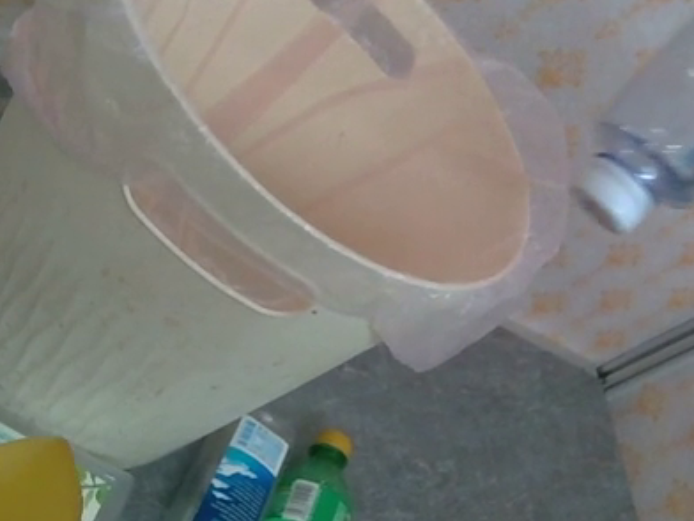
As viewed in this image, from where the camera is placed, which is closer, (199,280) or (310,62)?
(199,280)

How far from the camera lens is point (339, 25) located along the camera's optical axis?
0.465 metres

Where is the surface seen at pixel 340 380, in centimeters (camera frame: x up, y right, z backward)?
(-11.0, -0.4, -65.6)

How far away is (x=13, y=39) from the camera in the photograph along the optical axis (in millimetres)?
326

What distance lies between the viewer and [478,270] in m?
0.358

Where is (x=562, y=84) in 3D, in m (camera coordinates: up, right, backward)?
(0.170, 0.208, -0.647)

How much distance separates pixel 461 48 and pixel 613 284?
21.68 inches

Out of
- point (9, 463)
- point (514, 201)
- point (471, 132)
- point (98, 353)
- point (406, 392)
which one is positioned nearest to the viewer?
point (9, 463)

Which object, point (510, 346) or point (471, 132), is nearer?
point (471, 132)

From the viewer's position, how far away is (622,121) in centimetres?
28.4

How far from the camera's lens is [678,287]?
0.898m

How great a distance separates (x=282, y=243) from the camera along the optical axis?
0.262m

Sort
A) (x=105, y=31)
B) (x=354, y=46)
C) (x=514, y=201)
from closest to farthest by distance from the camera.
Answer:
(x=105, y=31) < (x=514, y=201) < (x=354, y=46)

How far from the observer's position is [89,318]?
332 mm

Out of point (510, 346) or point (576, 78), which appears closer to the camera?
point (576, 78)

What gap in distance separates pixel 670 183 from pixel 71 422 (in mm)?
335

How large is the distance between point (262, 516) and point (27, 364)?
18.7 cm

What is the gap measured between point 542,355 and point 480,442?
0.725 ft

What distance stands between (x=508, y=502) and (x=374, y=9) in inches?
20.38

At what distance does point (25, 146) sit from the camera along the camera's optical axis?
318 mm

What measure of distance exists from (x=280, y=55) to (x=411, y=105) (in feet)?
0.325

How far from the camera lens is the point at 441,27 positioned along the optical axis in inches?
17.61

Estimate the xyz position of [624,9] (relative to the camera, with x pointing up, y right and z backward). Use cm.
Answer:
(22.2, 24.5, -58.3)
